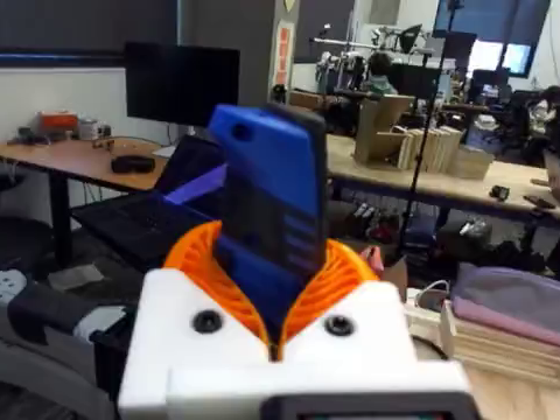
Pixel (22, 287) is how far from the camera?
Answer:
About 0.45 meters
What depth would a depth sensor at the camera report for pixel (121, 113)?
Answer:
About 2.59 meters
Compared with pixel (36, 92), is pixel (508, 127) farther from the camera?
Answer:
Yes
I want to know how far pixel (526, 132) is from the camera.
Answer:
About 5.43 meters
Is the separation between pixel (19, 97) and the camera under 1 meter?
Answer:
No
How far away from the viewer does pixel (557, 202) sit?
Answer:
About 2.01 meters
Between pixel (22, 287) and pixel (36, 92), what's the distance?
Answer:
About 1.98 meters
